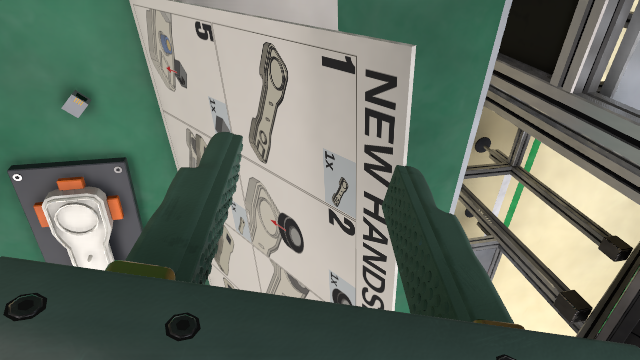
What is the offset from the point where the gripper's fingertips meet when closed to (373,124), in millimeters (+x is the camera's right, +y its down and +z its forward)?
(28, -25, 48)

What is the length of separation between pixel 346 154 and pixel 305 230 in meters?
0.09

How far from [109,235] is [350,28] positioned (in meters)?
0.35

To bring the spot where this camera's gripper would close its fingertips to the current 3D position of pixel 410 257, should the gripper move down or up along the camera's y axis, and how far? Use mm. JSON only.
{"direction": "down", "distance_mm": 26}

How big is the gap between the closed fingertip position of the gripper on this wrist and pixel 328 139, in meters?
0.08

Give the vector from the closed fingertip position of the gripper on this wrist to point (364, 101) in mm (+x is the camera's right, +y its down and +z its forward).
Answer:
(24, -36, 46)

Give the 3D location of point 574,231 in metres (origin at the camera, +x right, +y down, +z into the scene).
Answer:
(1.374, 0.278, 2.166)

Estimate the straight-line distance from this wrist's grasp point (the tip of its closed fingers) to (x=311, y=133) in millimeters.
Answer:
92

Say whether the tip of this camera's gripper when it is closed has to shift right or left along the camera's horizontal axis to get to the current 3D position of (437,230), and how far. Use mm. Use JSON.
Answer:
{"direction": "right", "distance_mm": 35}

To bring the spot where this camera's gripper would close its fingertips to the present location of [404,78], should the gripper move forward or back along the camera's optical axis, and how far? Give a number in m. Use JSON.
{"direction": "forward", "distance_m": 0.023}

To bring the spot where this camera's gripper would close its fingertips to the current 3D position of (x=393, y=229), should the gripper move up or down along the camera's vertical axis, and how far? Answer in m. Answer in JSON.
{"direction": "down", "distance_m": 0.020}

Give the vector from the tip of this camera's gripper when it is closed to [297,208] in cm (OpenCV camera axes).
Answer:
(-1.5, 2.3, 13.8)

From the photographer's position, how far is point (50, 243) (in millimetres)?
455

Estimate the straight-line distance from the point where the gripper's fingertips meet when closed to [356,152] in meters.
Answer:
0.07

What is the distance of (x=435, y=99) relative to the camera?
1.617 ft

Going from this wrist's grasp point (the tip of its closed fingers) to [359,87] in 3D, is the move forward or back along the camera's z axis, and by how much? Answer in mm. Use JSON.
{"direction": "forward", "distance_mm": 45}

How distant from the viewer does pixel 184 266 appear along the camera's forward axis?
0.08 m

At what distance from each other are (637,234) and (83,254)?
9.287 ft

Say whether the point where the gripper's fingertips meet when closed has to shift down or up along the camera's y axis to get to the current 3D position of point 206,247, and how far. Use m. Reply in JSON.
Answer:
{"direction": "down", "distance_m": 0.019}

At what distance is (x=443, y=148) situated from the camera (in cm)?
53.5
